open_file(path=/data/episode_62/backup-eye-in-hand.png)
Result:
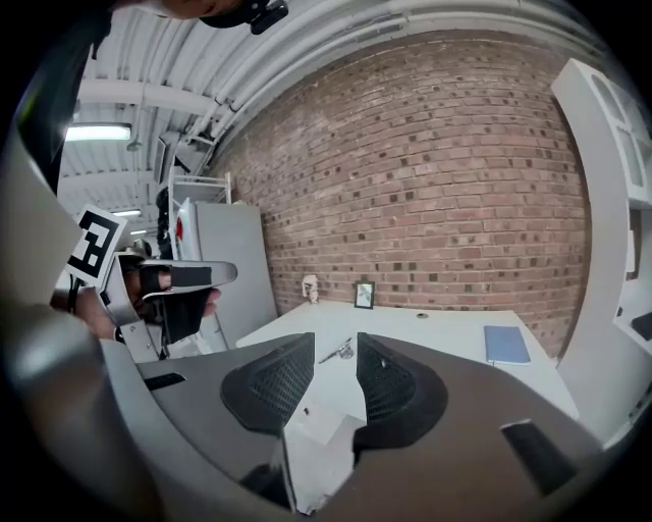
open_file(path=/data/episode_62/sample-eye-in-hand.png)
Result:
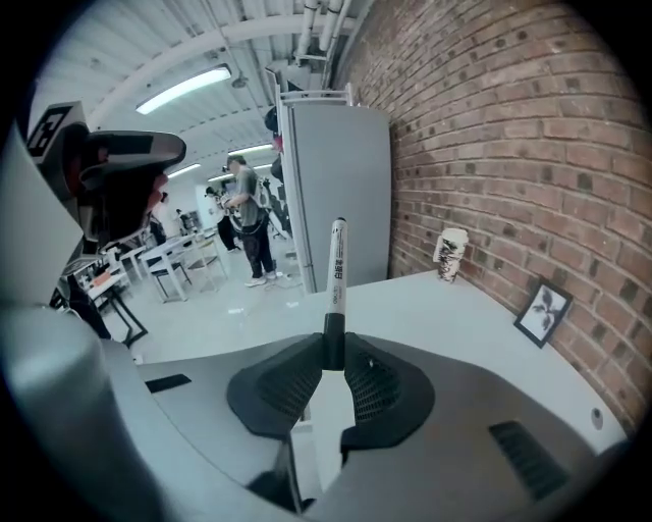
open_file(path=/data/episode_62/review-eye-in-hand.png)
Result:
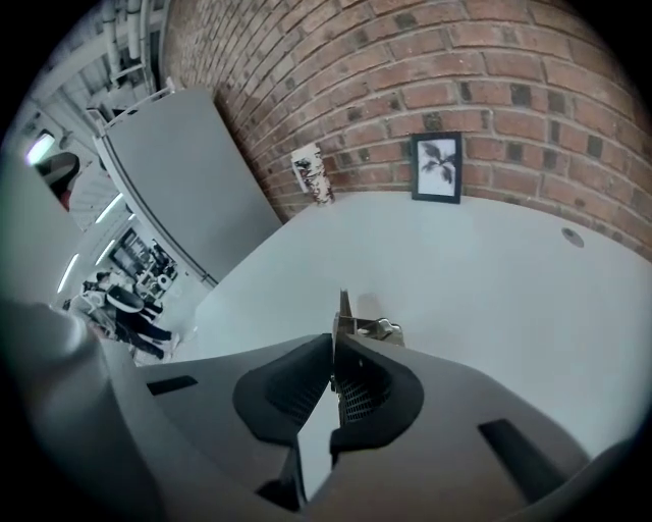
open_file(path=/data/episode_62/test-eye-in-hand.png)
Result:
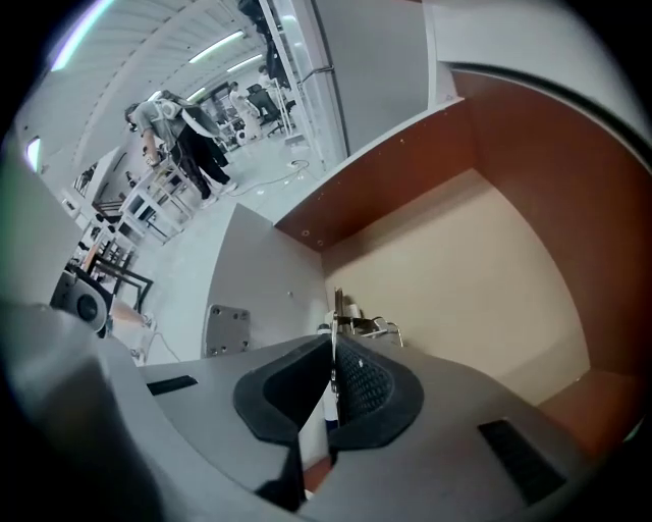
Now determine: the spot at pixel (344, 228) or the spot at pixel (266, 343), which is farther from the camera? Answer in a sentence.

That would be the spot at pixel (344, 228).

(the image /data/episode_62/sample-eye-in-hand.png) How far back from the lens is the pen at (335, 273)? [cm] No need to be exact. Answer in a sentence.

It's roughly 12 cm from the lens.

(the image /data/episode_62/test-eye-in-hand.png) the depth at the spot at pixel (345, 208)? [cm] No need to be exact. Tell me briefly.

About 19 cm.

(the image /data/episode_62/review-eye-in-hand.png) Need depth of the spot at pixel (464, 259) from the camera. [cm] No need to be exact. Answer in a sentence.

The spot at pixel (464, 259) sits about 18 cm away.

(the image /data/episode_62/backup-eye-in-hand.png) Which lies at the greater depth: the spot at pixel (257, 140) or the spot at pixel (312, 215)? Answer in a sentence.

I'd go with the spot at pixel (257, 140).

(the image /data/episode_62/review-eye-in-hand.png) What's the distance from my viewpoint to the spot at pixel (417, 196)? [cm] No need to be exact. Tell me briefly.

Roughly 32 cm from the viewpoint.

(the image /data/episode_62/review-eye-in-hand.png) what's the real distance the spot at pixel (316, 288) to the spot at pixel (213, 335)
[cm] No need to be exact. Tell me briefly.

About 24 cm apart.

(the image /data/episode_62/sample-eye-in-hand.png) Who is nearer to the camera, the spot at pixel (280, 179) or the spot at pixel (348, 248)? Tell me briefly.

The spot at pixel (348, 248), it seems.

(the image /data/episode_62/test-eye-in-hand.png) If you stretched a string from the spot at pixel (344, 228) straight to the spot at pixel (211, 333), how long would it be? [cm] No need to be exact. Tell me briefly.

Just about 20 cm.

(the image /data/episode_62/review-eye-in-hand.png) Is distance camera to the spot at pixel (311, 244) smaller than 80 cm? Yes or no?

yes

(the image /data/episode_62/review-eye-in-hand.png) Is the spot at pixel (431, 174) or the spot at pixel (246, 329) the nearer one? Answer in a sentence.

That's the spot at pixel (246, 329).

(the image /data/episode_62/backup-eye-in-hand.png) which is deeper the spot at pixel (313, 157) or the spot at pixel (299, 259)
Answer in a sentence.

The spot at pixel (299, 259) sits farther back.

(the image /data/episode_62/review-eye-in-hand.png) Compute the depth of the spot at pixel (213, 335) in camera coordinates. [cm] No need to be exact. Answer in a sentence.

It's roughly 24 cm from the lens.

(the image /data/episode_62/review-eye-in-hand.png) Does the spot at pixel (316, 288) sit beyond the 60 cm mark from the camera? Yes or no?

no

